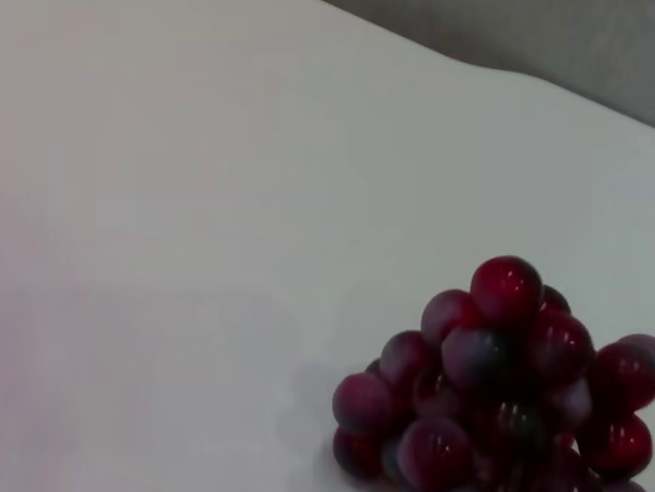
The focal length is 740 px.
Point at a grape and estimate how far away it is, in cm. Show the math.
Location: (616, 445)
Edge pixels: (612, 419), (619, 479)
Size in pixels = √((619 - 612)² + (479 - 419)²) = 60 px
Actual size ≈ 1.7 cm
Distance from the camera = focal length × actual size / size in pixels = 740 × 1.7 / 60 = 21.0 cm
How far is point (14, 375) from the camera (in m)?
0.228
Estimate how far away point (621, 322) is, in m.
0.322
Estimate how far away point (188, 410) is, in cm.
23.6
